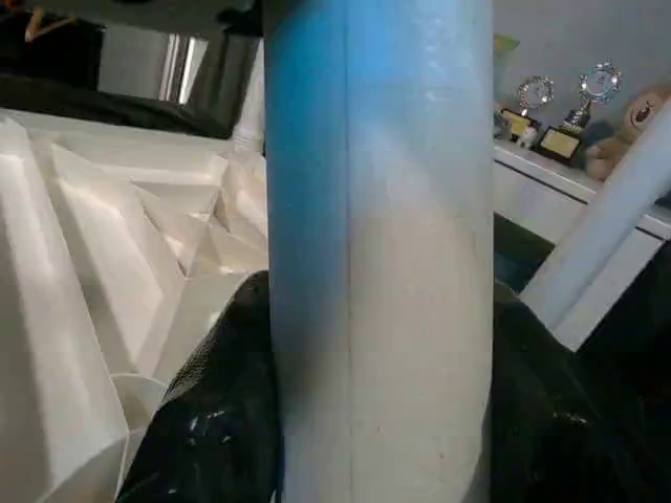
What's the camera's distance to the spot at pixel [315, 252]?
2.8 inches
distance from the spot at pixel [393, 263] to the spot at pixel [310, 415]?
1.2 inches
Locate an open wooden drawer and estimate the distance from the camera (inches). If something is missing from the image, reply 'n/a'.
n/a
